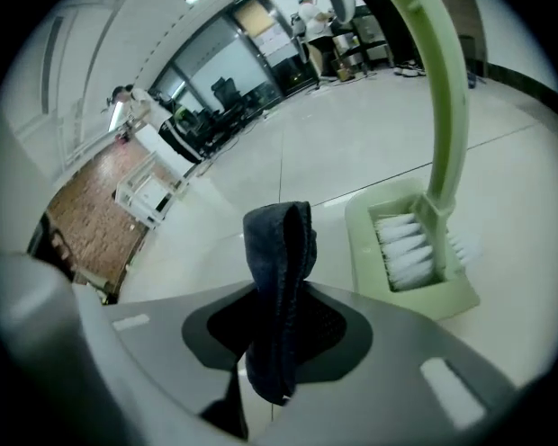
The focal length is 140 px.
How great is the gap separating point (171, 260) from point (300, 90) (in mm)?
3742

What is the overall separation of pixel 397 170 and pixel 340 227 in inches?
6.42

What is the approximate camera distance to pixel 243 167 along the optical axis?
0.658 meters

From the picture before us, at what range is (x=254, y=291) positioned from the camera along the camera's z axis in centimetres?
8.4

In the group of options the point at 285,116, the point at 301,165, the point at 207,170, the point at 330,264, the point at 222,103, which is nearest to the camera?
the point at 330,264

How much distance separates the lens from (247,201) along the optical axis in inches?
16.59

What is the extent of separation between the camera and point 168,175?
3306mm

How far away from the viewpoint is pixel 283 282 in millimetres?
80

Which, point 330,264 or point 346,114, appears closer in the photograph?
point 330,264

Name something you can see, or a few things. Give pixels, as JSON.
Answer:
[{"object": "matching green holder", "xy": [417, 300]}]

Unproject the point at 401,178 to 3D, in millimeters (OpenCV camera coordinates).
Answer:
(219, -77, 184)

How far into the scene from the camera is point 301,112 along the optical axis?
79.3 centimetres

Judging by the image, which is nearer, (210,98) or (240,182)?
(240,182)

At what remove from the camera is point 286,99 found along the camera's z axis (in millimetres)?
2331

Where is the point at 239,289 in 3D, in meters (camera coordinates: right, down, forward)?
(-0.025, 0.043, 0.081)

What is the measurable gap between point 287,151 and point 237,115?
8.152 ft

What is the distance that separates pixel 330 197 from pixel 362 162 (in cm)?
11.8

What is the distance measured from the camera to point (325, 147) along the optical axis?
36.4cm
